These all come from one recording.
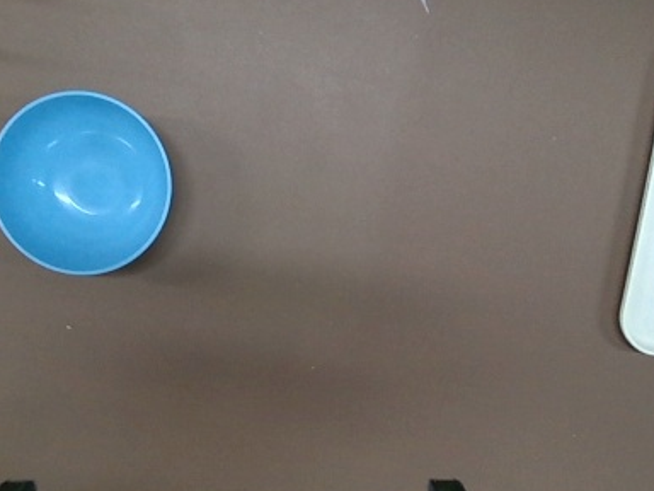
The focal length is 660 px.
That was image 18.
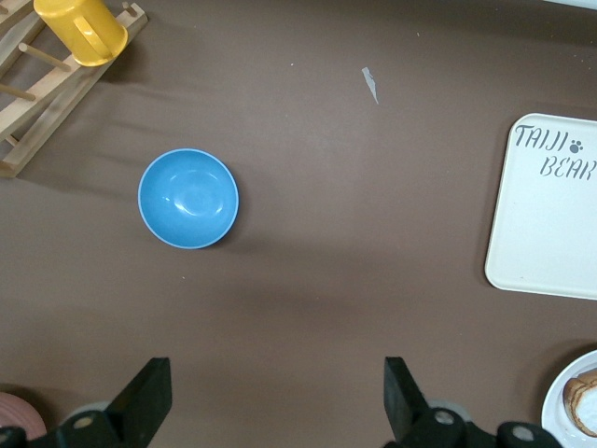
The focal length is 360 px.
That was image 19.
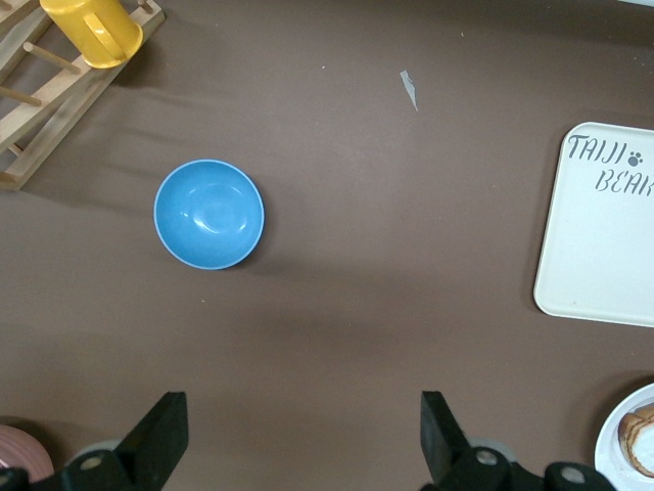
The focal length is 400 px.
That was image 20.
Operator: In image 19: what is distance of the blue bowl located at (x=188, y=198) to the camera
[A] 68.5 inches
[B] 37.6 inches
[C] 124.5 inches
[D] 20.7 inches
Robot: [D]
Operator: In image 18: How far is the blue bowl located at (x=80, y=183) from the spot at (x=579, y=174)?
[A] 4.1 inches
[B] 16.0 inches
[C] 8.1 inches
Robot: [B]
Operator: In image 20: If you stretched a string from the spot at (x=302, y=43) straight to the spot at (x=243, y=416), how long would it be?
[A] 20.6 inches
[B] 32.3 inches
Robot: [A]
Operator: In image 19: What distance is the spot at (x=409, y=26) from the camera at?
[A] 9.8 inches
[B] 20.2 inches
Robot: [B]
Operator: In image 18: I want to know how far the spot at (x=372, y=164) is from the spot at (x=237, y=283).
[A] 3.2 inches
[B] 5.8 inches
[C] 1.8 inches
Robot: [B]
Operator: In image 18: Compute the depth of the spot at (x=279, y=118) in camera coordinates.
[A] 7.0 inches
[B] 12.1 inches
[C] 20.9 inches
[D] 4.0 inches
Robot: [C]
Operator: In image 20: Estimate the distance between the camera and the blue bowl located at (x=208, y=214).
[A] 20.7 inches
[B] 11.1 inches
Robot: [A]
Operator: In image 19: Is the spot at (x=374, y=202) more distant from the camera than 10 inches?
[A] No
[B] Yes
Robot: [B]
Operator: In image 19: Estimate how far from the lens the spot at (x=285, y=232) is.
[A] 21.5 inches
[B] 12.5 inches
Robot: [A]
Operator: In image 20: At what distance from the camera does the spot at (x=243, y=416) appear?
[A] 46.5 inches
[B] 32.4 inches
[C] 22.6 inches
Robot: [C]
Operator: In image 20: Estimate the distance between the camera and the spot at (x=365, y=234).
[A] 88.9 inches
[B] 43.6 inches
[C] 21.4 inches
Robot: [C]
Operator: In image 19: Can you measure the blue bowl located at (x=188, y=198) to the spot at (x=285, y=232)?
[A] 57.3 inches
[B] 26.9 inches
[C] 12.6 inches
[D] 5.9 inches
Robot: [D]
